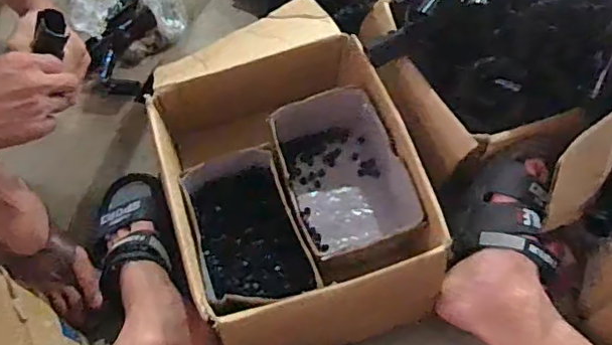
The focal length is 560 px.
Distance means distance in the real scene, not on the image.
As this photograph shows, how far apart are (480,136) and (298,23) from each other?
0.287 meters

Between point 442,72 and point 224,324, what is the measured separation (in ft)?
1.365

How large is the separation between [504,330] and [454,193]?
0.582ft

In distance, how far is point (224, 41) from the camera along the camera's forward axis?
82.9 centimetres

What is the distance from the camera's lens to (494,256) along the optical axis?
27.15 inches

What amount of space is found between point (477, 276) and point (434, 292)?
0.054m

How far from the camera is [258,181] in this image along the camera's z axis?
29.68 inches

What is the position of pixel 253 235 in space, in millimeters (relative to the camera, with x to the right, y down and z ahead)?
(-70, 83, 740)

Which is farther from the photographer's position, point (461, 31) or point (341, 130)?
point (341, 130)

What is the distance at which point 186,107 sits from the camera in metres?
0.750

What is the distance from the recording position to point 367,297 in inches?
25.81

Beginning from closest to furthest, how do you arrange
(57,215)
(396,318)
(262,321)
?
(262,321)
(396,318)
(57,215)

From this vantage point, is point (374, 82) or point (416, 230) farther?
point (374, 82)

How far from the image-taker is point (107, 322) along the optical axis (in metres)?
0.708

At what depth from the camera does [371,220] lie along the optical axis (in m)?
0.788

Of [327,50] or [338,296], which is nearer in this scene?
[338,296]

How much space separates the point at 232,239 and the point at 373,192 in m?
0.212

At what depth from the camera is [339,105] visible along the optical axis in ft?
2.729

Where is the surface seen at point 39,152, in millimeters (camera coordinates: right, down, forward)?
(-407, -31, 838)

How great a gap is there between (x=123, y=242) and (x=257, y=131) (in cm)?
23.6

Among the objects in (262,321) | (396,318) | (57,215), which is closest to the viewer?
(262,321)

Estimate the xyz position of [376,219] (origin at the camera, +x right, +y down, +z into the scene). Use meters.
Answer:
(0.097, 0.065, 0.790)

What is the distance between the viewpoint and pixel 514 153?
0.718m
